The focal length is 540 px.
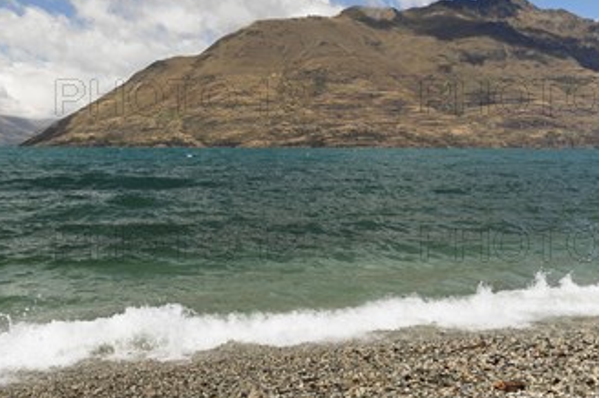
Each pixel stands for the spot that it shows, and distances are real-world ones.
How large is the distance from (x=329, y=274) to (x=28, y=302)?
46.5 ft

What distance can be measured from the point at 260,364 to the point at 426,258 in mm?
18001

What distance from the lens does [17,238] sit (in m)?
34.8

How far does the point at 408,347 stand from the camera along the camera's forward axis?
17.9m

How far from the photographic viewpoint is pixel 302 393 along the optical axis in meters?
13.4

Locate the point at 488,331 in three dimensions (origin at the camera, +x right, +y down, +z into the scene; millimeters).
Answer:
(6710, 4723, 21191)

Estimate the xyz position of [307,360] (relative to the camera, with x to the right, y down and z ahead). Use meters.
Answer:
(0.15, 4.68, 16.46)

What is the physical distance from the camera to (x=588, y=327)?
21.5 m

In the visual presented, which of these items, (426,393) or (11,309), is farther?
(11,309)

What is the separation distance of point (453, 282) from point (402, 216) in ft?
71.0

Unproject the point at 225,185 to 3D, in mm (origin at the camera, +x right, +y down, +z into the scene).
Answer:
(-11015, -2026, 78349)

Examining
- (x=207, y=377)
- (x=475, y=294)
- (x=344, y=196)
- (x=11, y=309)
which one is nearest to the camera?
(x=207, y=377)

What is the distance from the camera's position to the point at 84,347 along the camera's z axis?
703 inches

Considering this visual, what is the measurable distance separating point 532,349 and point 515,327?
4972 mm

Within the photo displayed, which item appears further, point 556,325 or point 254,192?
point 254,192

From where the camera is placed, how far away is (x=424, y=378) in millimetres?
14046

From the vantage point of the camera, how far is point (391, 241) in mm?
36720

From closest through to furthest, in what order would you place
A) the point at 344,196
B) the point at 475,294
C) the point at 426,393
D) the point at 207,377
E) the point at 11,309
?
1. the point at 426,393
2. the point at 207,377
3. the point at 11,309
4. the point at 475,294
5. the point at 344,196

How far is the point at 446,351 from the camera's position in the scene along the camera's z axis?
17015 millimetres

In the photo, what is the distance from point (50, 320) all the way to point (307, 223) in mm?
25747

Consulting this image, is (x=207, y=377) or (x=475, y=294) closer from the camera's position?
(x=207, y=377)

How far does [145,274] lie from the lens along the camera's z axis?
89.3 feet

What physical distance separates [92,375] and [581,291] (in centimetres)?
2211
